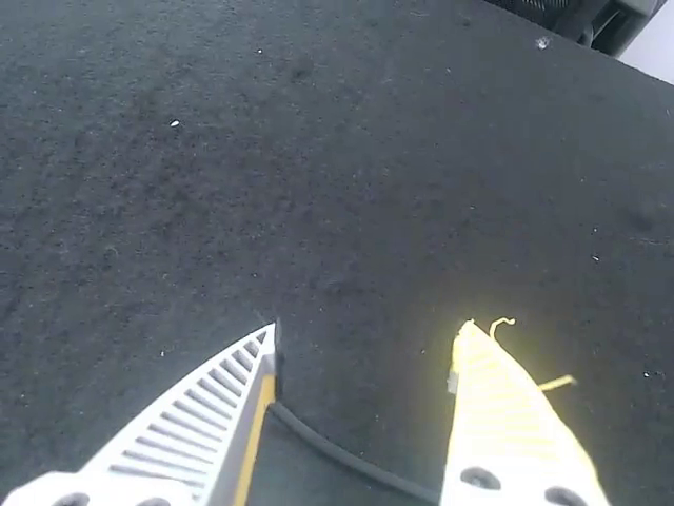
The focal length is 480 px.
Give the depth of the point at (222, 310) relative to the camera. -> Approx. 0.209 metres
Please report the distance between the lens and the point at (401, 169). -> Approx. 0.270 metres
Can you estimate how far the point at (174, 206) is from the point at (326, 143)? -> Approx. 0.091 metres
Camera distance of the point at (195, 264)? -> Approx. 0.217 metres
